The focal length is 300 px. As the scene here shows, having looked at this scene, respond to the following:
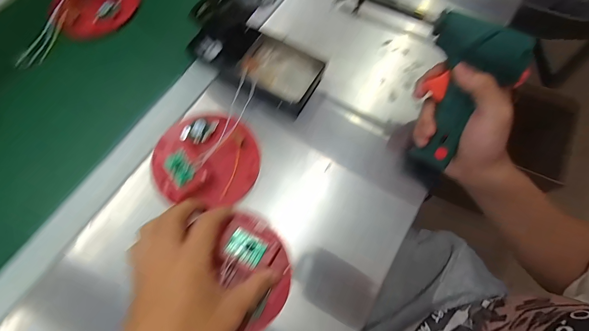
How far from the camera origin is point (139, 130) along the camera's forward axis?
1.795 feet

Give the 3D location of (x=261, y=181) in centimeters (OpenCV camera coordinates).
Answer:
(-6.5, 3.1, 58.3)

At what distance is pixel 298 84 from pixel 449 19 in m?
0.178

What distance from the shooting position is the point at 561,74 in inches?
48.85

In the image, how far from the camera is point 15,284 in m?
0.415

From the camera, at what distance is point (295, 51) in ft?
1.233

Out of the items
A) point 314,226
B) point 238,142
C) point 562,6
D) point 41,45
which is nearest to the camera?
point 238,142

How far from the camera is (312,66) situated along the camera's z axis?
1.213 ft

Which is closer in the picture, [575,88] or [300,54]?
[300,54]

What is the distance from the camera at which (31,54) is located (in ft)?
1.321

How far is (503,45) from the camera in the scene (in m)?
0.270

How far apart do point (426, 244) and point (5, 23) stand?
28.23 inches

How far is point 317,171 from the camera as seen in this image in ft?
1.871

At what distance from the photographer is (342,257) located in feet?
2.030

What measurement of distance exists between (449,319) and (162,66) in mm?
592

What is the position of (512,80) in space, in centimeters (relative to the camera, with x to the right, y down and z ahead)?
(20.7, -8.1, 28.2)

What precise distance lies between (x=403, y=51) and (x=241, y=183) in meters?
0.282

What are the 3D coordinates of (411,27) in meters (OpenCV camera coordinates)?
(0.119, -0.140, 0.301)

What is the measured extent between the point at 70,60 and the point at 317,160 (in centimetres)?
45.3

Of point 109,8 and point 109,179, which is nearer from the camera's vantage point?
point 109,8

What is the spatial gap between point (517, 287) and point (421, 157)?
1.753 ft

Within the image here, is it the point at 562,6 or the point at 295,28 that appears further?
the point at 562,6

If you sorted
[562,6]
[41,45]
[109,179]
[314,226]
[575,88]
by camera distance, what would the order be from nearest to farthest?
[41,45]
[109,179]
[314,226]
[562,6]
[575,88]
